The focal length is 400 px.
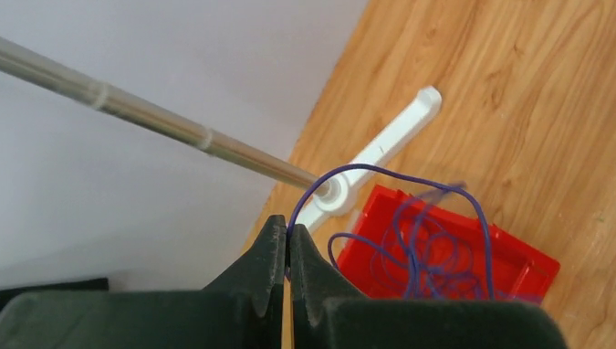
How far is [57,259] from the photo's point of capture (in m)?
0.468

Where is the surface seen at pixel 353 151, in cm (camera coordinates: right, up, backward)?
(6.6, 3.4, -57.9)

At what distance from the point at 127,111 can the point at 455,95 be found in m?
0.393

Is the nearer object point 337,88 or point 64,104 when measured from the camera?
point 64,104

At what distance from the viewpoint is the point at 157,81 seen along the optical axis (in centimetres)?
48.7

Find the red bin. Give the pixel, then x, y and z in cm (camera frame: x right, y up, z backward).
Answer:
(527,262), at (19.4, -7.8, -35.4)

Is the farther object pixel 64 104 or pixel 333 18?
pixel 333 18

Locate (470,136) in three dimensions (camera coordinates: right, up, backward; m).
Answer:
(0.193, 0.045, -0.477)

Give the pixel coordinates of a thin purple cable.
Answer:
[408, 178]

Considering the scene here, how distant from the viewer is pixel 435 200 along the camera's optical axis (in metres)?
0.475

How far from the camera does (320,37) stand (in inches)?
25.03

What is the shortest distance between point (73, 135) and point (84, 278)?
0.188 m

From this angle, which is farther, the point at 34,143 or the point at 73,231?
the point at 73,231

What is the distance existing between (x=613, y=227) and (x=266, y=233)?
1.225 feet

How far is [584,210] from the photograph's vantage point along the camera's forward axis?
0.379m

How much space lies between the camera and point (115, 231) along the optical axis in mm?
506

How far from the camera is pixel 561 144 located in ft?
1.353

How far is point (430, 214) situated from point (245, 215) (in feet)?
1.095

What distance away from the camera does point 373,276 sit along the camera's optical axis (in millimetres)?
465
